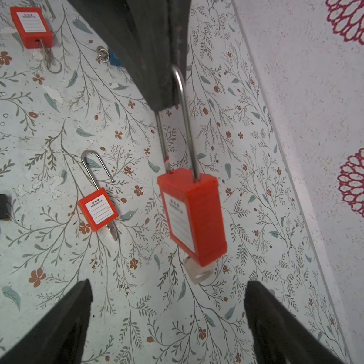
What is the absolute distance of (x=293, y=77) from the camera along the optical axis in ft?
1.834

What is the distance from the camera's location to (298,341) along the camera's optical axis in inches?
2.56

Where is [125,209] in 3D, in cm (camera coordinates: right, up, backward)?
(-9.0, -3.9, -31.5)

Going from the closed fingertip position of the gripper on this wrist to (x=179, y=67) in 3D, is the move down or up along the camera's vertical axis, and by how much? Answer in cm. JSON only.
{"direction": "up", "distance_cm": 10.0}

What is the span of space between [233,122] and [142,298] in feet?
1.293

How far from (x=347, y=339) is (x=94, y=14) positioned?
814mm

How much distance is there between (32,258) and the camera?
243 mm

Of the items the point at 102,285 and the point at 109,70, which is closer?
the point at 102,285

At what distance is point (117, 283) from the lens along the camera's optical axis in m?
0.290

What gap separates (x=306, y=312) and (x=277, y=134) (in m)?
0.417

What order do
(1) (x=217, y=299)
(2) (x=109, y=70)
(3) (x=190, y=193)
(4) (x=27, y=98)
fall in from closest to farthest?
(3) (x=190, y=193), (4) (x=27, y=98), (2) (x=109, y=70), (1) (x=217, y=299)

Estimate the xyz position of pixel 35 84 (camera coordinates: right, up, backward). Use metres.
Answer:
(-0.212, 0.132, -0.278)

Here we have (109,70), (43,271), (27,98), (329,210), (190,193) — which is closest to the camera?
(190,193)

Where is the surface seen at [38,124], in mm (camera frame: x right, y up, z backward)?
(-201, 76, -272)

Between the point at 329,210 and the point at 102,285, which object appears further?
the point at 329,210

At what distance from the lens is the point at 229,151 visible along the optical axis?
46.6 centimetres

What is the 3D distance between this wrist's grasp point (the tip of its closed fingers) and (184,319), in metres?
0.287

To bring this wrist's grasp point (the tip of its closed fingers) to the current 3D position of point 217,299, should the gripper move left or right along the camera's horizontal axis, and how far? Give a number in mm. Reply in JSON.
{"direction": "right", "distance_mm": 68}

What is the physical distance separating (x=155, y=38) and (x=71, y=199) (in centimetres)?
25.4

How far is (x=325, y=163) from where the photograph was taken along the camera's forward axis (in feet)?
1.792

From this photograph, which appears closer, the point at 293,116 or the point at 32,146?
the point at 32,146

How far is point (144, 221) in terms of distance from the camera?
0.328 m

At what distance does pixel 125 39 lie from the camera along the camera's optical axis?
101 mm

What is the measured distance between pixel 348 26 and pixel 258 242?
0.475 m

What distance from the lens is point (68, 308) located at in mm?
74

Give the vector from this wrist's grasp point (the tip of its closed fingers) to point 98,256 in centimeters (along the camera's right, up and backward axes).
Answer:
(-11.1, -5.0, -18.8)

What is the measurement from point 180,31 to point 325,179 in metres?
0.597
